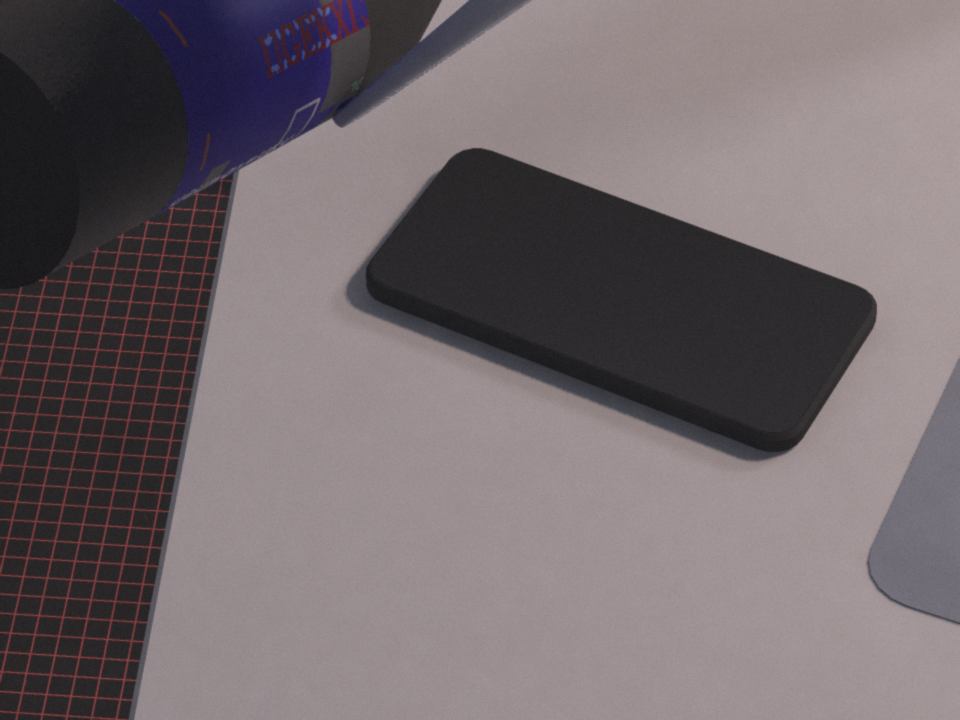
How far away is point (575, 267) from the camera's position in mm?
1145

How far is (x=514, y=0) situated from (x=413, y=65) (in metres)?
0.037

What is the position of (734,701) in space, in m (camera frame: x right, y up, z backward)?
(0.074, -0.099, -1.036)

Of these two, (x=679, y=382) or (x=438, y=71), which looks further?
(x=438, y=71)

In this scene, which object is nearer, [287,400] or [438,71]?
[287,400]

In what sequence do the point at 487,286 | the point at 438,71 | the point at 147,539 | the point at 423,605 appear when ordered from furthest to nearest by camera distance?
the point at 147,539 > the point at 438,71 > the point at 487,286 > the point at 423,605

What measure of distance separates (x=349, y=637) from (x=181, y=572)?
5.7cm

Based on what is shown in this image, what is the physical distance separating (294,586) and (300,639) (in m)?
0.020

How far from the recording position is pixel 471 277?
114.2 cm

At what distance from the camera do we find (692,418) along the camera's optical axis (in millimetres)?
1106

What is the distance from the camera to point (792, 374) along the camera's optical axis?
1113mm

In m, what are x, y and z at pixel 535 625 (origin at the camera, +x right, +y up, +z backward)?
(0.016, -0.078, -1.056)

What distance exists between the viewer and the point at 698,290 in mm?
1138

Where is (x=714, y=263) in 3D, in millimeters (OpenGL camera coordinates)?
(75, 31, -1146)

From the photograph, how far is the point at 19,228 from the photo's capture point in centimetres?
79.6

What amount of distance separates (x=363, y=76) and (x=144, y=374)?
1082 millimetres

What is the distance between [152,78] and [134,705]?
28.8 centimetres

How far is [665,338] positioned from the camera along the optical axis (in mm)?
1124

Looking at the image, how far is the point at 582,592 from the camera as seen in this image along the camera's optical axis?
1065mm

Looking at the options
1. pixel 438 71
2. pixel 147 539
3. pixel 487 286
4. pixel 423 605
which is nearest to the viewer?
pixel 423 605

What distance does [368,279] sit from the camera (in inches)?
45.04

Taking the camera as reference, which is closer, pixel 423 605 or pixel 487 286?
pixel 423 605
